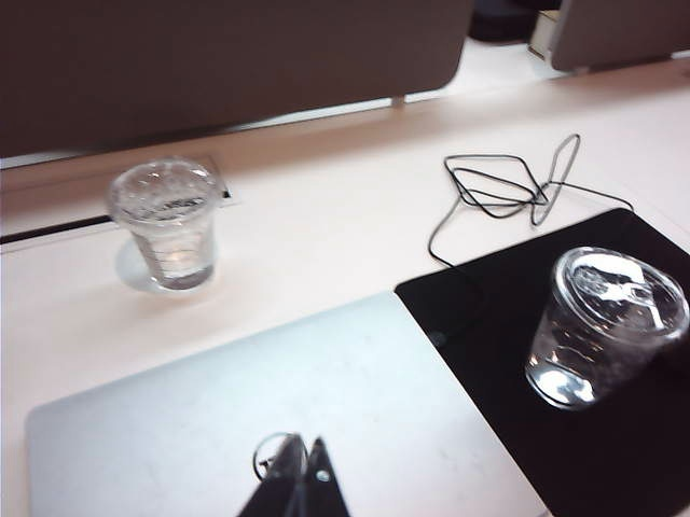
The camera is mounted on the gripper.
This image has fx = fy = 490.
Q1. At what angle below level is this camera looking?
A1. 45 deg

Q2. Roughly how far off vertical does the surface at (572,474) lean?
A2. 89 deg

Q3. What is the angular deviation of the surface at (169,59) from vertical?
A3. 4 deg

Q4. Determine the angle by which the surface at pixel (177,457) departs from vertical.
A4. 90 deg

